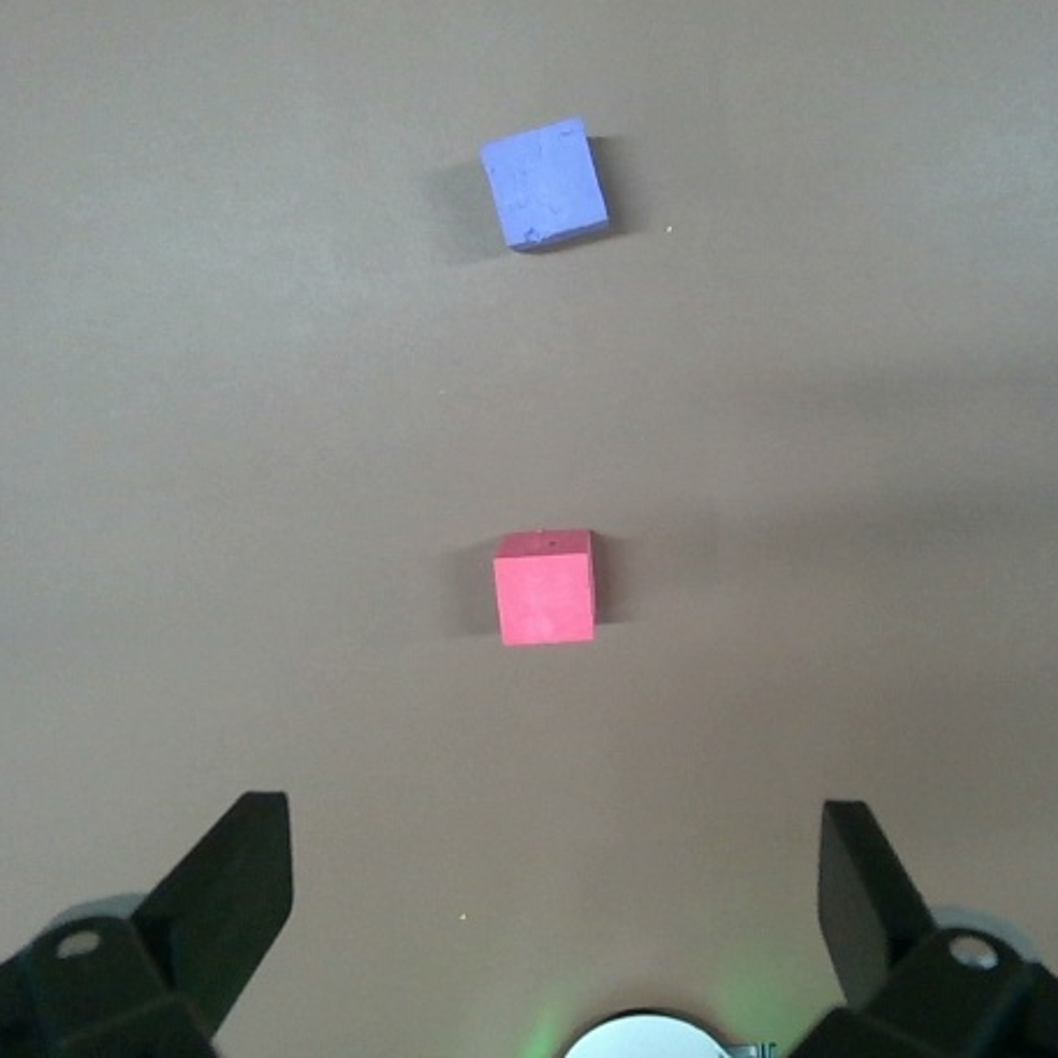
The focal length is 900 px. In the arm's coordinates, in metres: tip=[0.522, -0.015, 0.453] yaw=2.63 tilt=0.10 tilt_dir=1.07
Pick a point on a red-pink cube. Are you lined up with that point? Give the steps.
Red-pink cube: pixel (542, 570)
Going straight down, the gripper lands at: (597, 478)
Offset right in the image ≈ -0.035 m
Offset up in the image ≈ -0.050 m
Image right, in the arm's axes = (cos(yaw), sin(yaw)) = (cos(2.63), sin(2.63)) = (-0.872, 0.490)
Image up, in the arm's axes = (-sin(yaw), cos(yaw)) = (-0.490, -0.872)
Move = offset right × image right + offset up × image up = -0.035 × (-0.872, 0.490) + (-0.050) × (-0.490, -0.872) = (0.055, 0.026) m
Goal = tip + move = (0.522, -0.015) + (0.055, 0.026) = (0.577, 0.011) m
Length of the move = √(0.055² + 0.026²) = 0.061 m
Lined up (within 0.02 m)? 0.061 ≥ 0.02, so no
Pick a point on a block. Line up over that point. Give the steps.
Block: pixel (542, 172)
Going straight down, the gripper lands at: (597, 478)
Offset right in the image ≈ -0.027 m
Offset up in the image ≈ 0.190 m
Image right, in the arm's axes = (cos(yaw), sin(yaw)) = (cos(2.63), sin(2.63)) = (-0.872, 0.490)
Image up, in the arm's axes = (-sin(yaw), cos(yaw)) = (-0.490, -0.872)
Move = offset right × image right + offset up × image up = -0.027 × (-0.872, 0.490) + 0.190 × (-0.490, -0.872) = (-0.070, -0.179) m
Goal = tip + move = (0.522, -0.015) + (-0.070, -0.179) = (0.452, -0.194) m
Length of the move = √((-0.070)² + (-0.179)²) = 0.192 m
Lined up before the move (within 0.02 m)? 0.192 ≥ 0.02, so no
